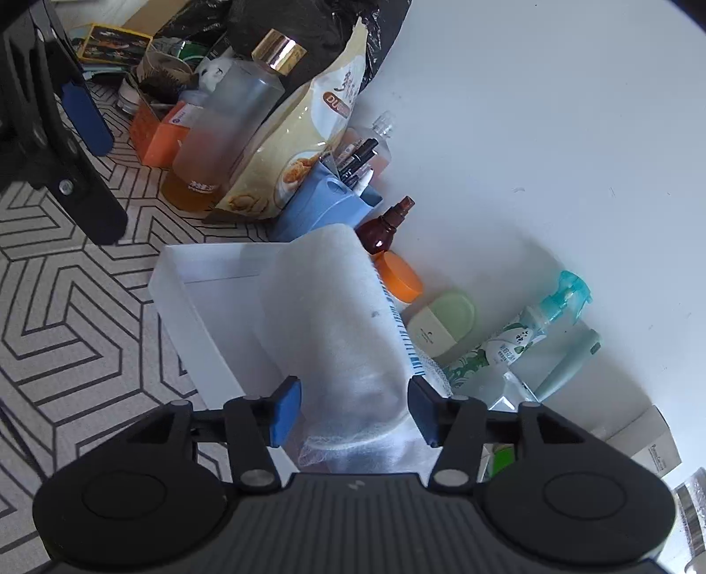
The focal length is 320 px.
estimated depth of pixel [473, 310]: 0.371 m
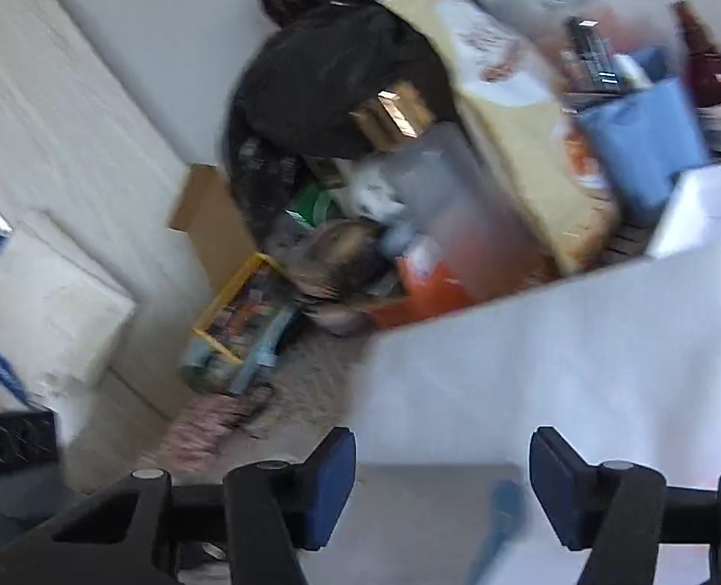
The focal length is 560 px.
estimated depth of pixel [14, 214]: 0.855 m
